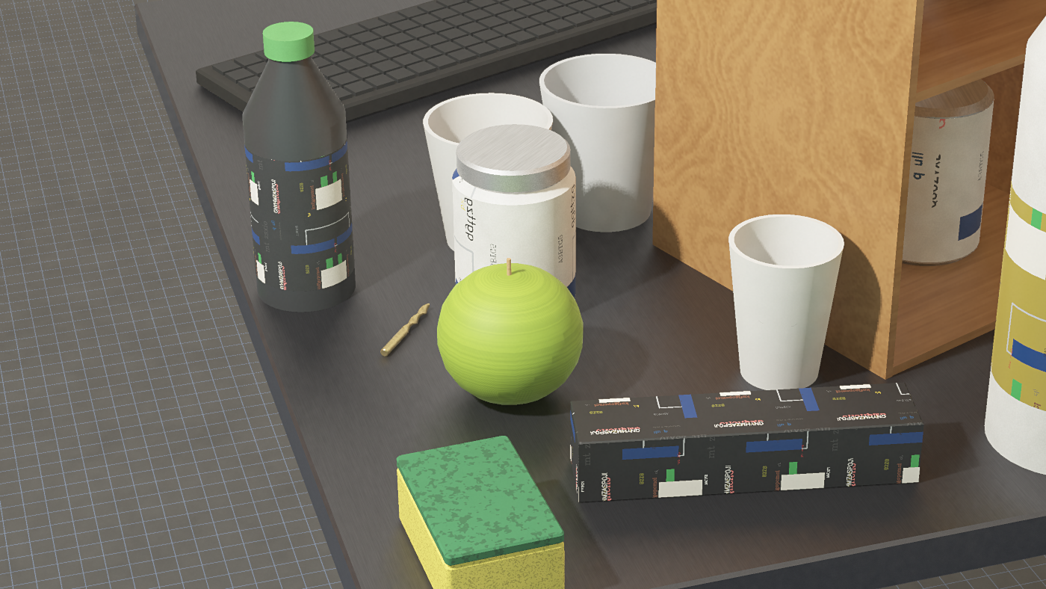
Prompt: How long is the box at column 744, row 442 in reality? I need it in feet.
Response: 0.6 feet

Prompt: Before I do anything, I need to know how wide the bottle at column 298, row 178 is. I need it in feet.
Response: 0.2 feet

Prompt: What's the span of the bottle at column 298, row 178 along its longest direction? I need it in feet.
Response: 0.6 feet

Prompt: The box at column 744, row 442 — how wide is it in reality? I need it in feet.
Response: 0.2 feet

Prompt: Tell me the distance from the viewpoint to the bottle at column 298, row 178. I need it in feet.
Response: 4.2 feet

